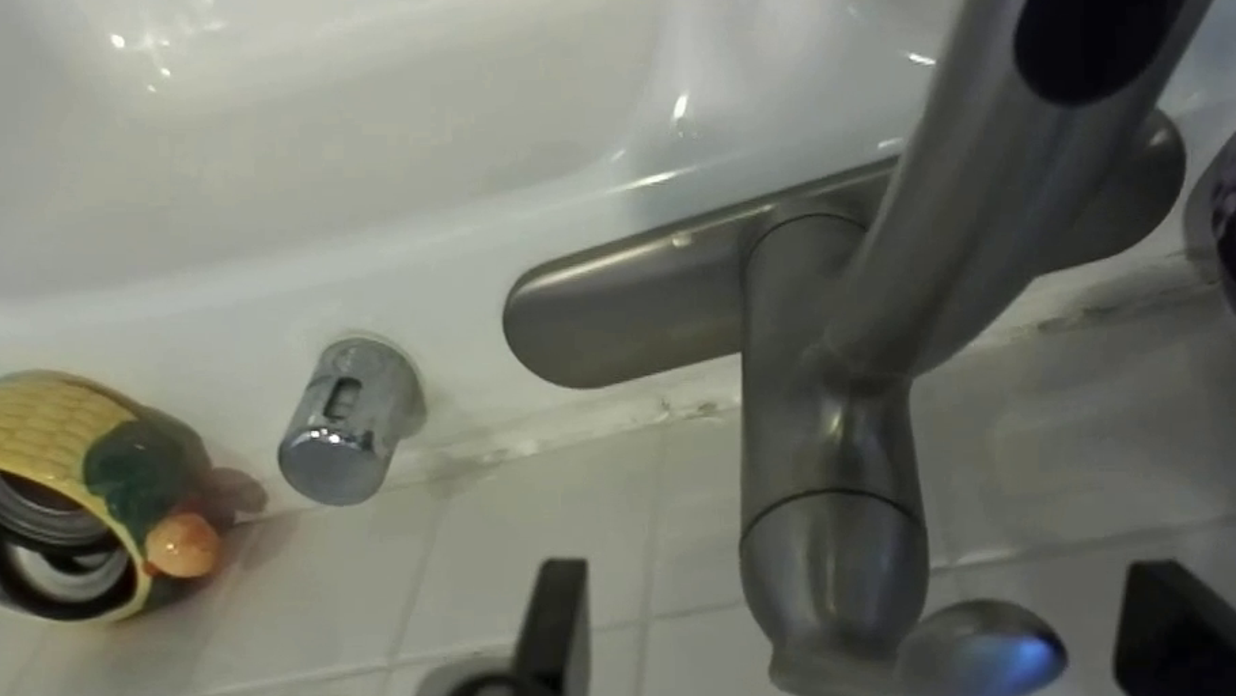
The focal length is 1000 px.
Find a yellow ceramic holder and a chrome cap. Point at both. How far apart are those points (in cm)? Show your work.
Yellow ceramic holder: at (19, 471), depth: about 40.3 cm
Chrome cap: at (348, 428), depth: about 38.2 cm
Difference in the image plane: about 14.0 cm
Depth difference = 40.3 - 38.2 = 2.1 cm
Straight-line distance = sqrt(difference in the image plane^2 + depth difference^2) = sqrt(14.0^2 + 2.1^2) = 14.2 cm
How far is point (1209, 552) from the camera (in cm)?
30.2
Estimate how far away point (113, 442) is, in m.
0.429
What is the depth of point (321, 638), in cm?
41.7
